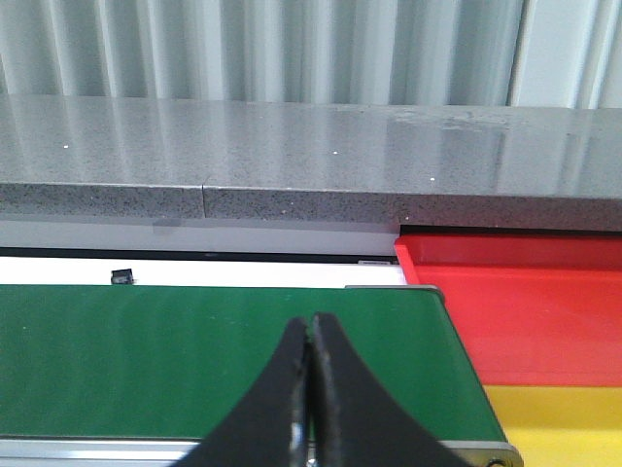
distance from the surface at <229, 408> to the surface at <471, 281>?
approx. 34.3 centimetres
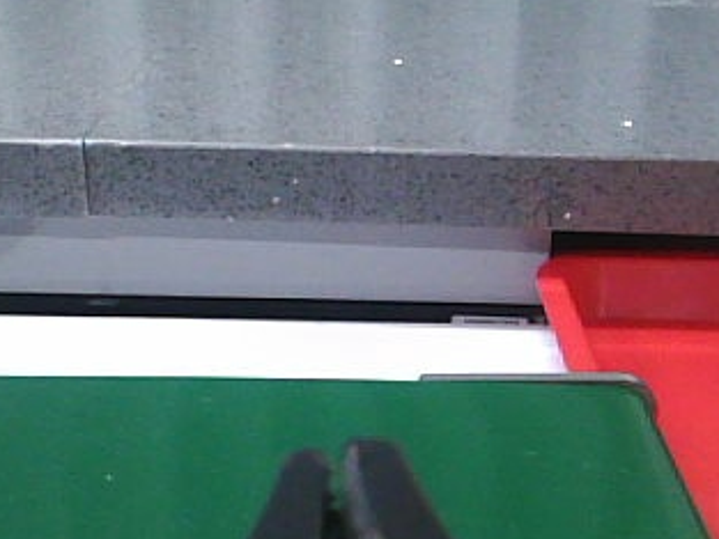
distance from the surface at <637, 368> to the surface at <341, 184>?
approx. 16.0 centimetres
